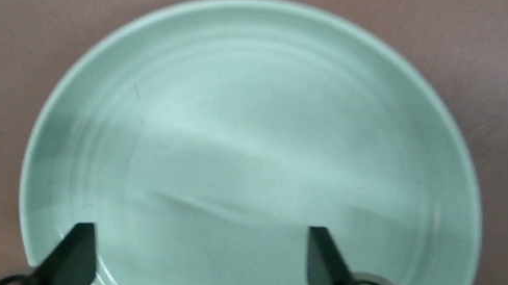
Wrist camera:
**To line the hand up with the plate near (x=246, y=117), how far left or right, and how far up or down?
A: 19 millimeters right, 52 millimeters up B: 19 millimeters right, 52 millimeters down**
A

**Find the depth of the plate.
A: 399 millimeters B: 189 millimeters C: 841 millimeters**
B

